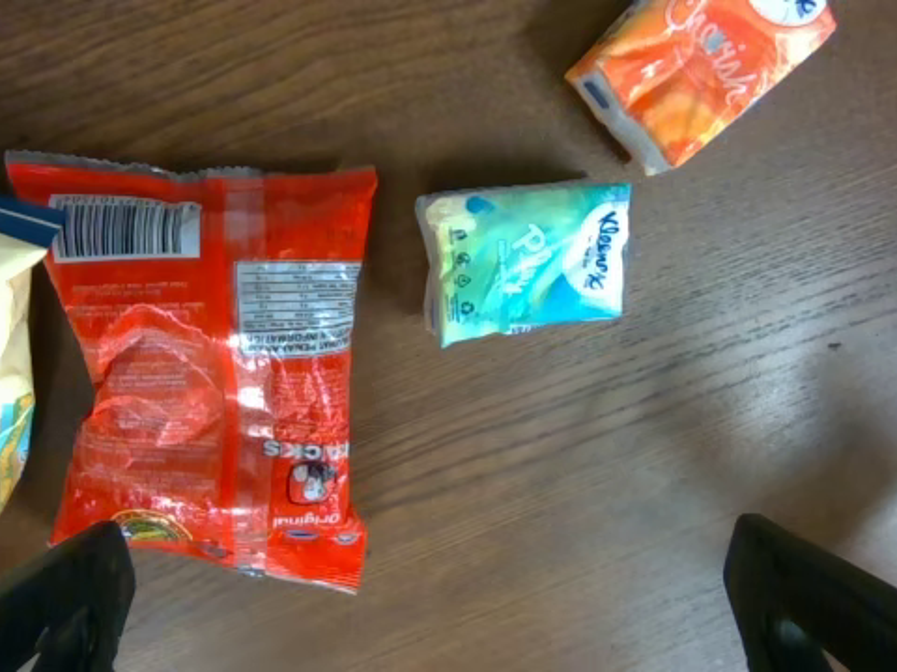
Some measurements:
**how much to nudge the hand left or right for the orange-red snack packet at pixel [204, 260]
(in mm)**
Roughly 69 mm to the left for the orange-red snack packet at pixel [204, 260].

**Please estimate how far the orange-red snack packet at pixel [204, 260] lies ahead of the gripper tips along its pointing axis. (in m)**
Roughly 0.105 m ahead of the tips.

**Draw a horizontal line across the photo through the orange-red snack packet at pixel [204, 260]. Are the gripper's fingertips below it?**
Yes.

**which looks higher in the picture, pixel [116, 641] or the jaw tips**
The jaw tips are higher in the picture.

